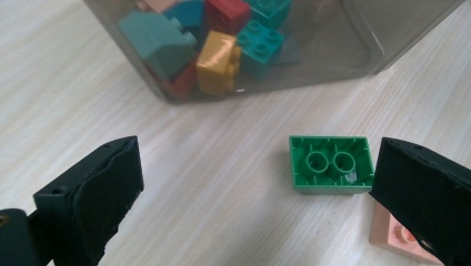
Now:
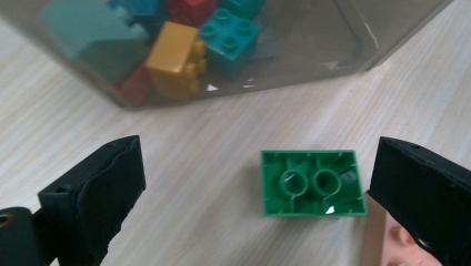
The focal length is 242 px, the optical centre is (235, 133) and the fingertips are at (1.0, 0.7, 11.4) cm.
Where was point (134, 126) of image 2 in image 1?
[178, 118]
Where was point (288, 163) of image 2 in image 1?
[311, 148]
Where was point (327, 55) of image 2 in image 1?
[340, 61]
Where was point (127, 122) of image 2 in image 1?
[171, 114]
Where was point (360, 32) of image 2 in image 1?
[369, 42]
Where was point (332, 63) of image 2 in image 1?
[345, 68]
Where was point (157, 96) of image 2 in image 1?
[198, 93]
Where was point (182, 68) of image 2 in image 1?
[225, 68]
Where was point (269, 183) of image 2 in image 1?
[296, 162]
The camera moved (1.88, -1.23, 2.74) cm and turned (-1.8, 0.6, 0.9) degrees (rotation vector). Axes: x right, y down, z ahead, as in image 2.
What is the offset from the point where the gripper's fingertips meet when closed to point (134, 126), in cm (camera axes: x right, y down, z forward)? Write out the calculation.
Match in image 1: (178, 118)
Lens distortion: small
Corrected for the turn = (178, 118) rotated by (1.8, -0.6, -0.9) degrees = (175, 111)
Disparity in x = 175 - 134 = 41 px
Pixels from centre = 175 - 235 = -60 px
Depth = (focal length * move right - pixels from centre * move ahead) / disparity = (242 * 1.88 - (-60) * 2.74) / 41 = (454.96 - (-164.4)) / 41 = 619.36 / 41 = 15.1 cm
Right of the camera = (x - centre x) * depth / focal length = (134 - 235) * 15.1 / 242 = -6.3 cm
Down from the camera = (y - centre y) * depth / focal length = (126 - 133) * 15.1 / 242 = -0.4 cm
Offset = (right, down, depth) - fingertips = (-6.3, -0.4, 15.1) - (1.0, 0.7, 11.4) = (-7.3, -1.1, 3.7) cm
Would the fingertips close on that exact spot? no
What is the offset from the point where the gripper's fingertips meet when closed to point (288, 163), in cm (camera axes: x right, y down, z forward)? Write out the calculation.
Match in image 1: (311, 148)
Lens distortion: small
Corrected for the turn = (311, 148) rotated by (1.8, -0.6, -0.9) degrees = (308, 139)
Disparity in y = 139 - 163 = -24 px
Pixels from centre = 139 - 133 = 6 px
Depth = (focal length * move down - pixels from centre * move ahead) / disparity = (242 * (-1.23) - 6 * 2.74) / (-24) = (-297.66 - 16.44) / (-24) = -314.1 / (-24) = 13.1 cm
Right of the camera = (x - centre x) * depth / focal length = (288 - 235) * 13.1 / 242 = 2.9 cm
Down from the camera = (y - centre y) * depth / focal length = (163 - 133) * 13.1 / 242 = 1.6 cm
Offset = (right, down, depth) - fingertips = (2.9, 1.6, 13.1) - (1.0, 0.7, 11.4) = (1.9, 0.9, 1.7) cm
Would the fingertips close on that exact spot? maybe
